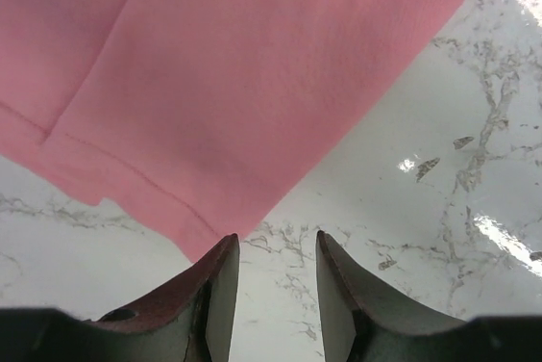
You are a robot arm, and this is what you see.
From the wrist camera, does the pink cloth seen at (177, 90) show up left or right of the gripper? left
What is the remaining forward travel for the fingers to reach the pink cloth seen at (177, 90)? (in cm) 6.1 centimeters
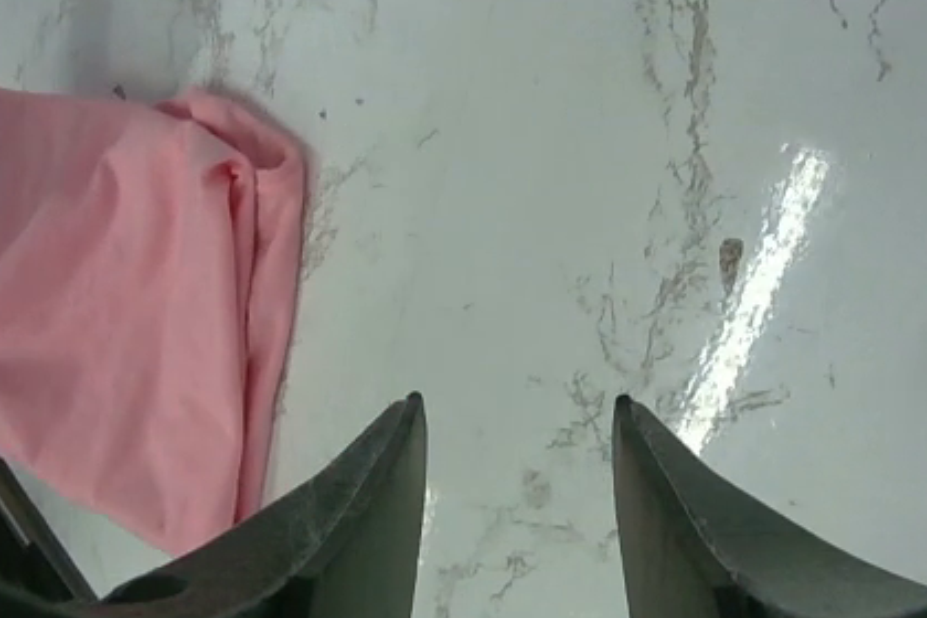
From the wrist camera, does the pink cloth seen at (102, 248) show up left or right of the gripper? left
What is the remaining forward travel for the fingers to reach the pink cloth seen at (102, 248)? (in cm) 20.7 centimeters
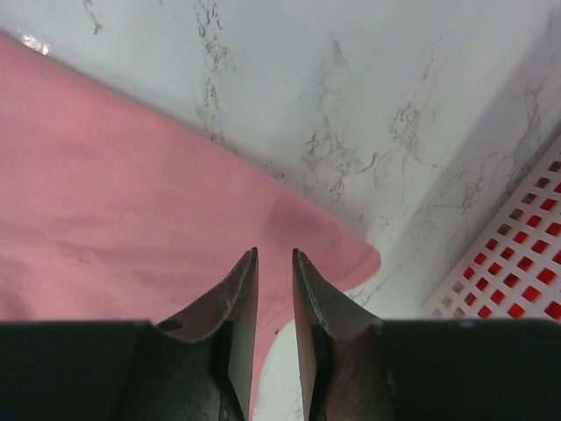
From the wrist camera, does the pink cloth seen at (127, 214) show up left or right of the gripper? left
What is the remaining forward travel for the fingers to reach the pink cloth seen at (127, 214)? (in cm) 2.5 centimeters
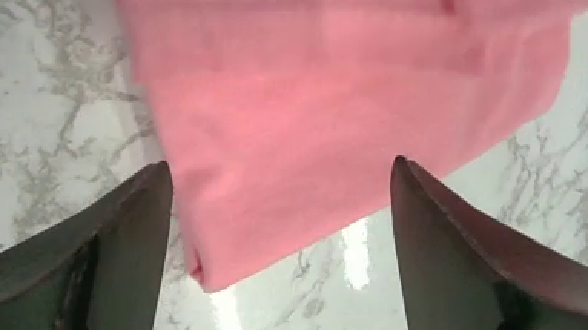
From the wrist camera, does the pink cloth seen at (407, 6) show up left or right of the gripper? right
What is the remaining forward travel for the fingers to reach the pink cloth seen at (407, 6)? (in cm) 7.6 centimeters
